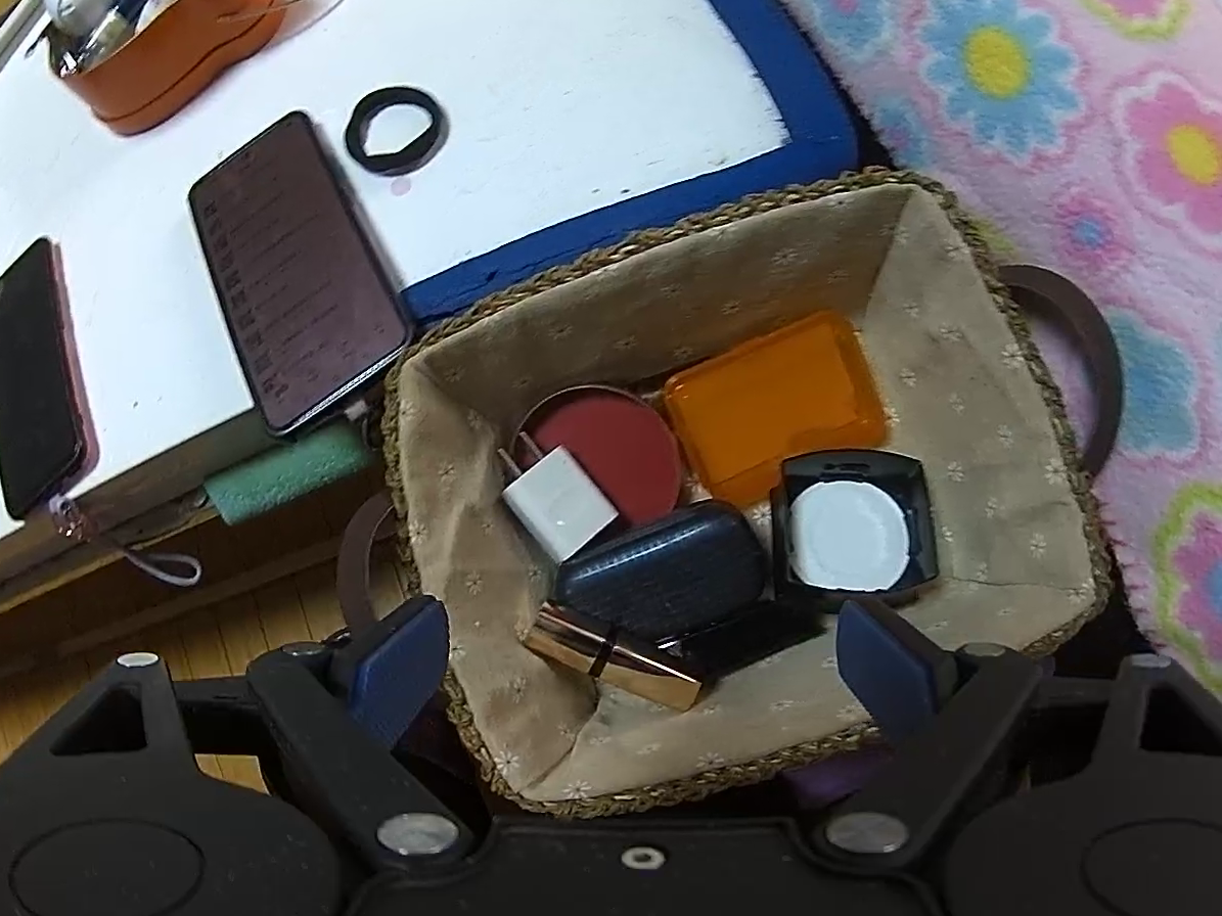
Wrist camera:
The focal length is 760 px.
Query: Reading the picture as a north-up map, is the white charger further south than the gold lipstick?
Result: No
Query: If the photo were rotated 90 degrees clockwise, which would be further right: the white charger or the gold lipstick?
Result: The white charger
